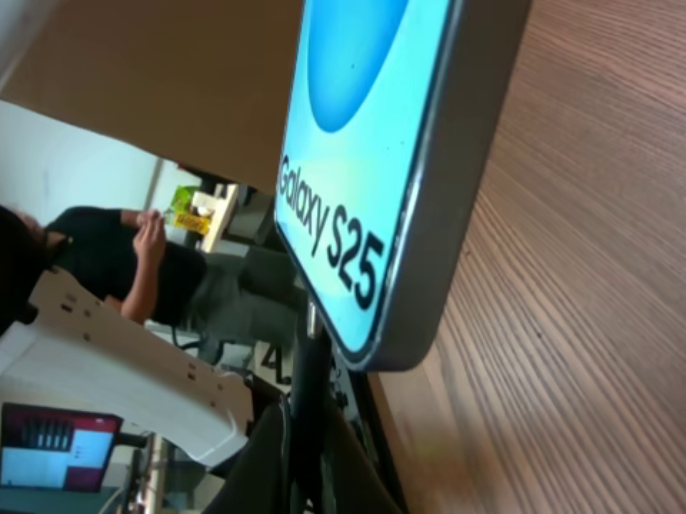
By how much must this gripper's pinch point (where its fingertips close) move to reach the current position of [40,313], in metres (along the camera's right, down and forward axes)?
(-0.172, -0.001, 0.166)

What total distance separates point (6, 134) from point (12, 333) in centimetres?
294.8

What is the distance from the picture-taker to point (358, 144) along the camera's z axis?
62 millimetres

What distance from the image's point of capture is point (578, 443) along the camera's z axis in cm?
29.6

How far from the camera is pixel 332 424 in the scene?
0.08 meters

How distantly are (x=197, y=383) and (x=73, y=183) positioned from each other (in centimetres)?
287.6

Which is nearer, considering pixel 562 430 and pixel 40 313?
pixel 40 313

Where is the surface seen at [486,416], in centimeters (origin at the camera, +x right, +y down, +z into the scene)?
(10.9, 12.2, 36.3)

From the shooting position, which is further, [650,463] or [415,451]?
[415,451]

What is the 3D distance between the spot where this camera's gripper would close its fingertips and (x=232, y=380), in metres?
0.31

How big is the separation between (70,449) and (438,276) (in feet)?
5.76

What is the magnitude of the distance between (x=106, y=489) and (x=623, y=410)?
1.88m

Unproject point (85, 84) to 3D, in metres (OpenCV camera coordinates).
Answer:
(-0.408, -0.273, 0.698)

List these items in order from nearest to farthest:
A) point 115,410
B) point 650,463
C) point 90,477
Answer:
point 650,463, point 115,410, point 90,477

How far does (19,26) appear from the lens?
18.2 centimetres

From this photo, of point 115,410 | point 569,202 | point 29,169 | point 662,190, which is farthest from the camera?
point 29,169

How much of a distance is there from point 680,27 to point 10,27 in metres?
0.37

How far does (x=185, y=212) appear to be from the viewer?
100.86 inches

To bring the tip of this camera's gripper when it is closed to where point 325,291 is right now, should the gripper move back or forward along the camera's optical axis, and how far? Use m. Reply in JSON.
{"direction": "back", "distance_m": 0.026}

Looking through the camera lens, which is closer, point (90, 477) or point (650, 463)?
point (650, 463)

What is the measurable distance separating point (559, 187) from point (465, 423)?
7.75 inches

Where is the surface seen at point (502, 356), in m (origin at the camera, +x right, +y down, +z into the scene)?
(0.121, 0.076, 0.364)

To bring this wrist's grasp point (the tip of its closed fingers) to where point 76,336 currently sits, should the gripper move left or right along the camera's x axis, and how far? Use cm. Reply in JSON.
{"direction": "left", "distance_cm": 15.8}

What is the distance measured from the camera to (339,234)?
6.5 centimetres

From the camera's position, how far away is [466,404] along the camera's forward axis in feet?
1.26

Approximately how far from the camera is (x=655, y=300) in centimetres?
27.7

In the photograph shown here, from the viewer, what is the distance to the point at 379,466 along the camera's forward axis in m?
0.43
